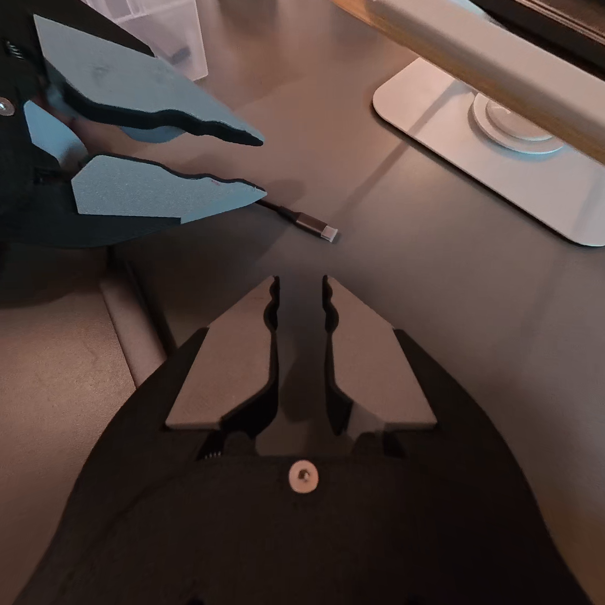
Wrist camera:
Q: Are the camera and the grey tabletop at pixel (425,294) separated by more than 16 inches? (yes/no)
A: no
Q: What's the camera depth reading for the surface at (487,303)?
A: 6.7 inches
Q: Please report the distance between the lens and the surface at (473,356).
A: 6.3 inches
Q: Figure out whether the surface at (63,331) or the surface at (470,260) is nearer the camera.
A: the surface at (63,331)
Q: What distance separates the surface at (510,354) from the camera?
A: 6.3 inches
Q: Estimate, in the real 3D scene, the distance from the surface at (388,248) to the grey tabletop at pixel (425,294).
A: 1.6 inches
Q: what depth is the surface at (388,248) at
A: 7.2 inches
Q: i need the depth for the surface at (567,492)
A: 5.4 inches
